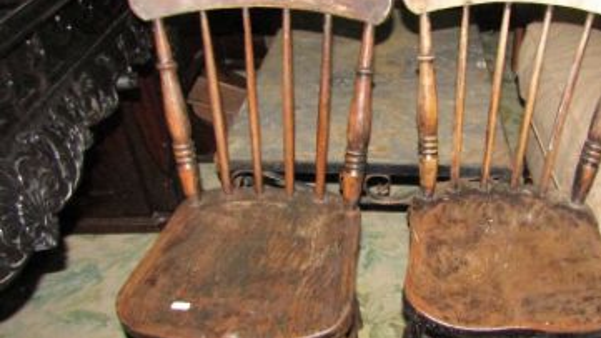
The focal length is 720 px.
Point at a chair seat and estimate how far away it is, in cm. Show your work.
Location: (247, 275)
Endpoints: (117, 302), (357, 252)
Size in pixels = sqrt((357 - 117)^2 + (302 - 252)^2) = 245 px
Actual size: about 37.1 cm
Distance = focal length * actual size / size in pixels = 720 * 37.1 / 245 = 109.0 cm
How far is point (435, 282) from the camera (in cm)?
108.4
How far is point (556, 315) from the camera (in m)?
1.038
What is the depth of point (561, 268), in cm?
110.9
